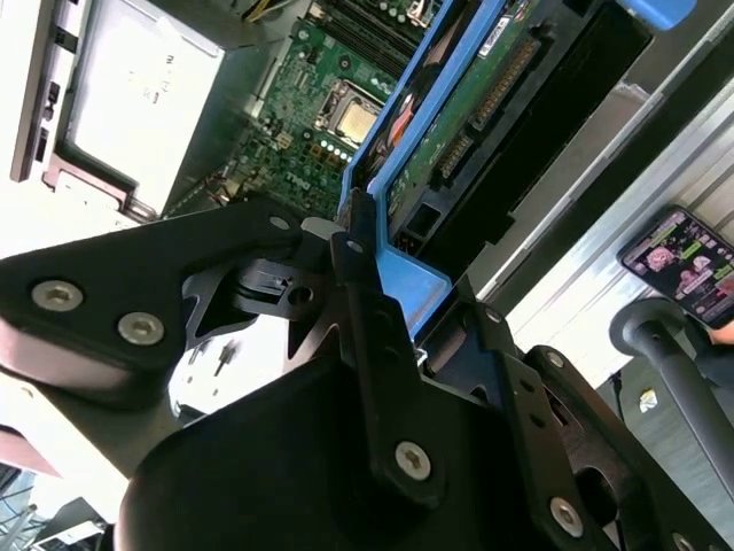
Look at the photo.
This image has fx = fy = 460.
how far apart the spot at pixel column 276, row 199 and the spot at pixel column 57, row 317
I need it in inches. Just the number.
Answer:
16.7
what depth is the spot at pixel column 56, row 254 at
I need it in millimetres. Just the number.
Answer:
71
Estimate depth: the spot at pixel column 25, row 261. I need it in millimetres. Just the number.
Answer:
68
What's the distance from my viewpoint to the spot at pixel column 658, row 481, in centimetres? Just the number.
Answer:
9.0
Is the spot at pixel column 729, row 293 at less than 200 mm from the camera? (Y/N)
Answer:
N
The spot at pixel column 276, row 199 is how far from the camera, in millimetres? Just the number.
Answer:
476
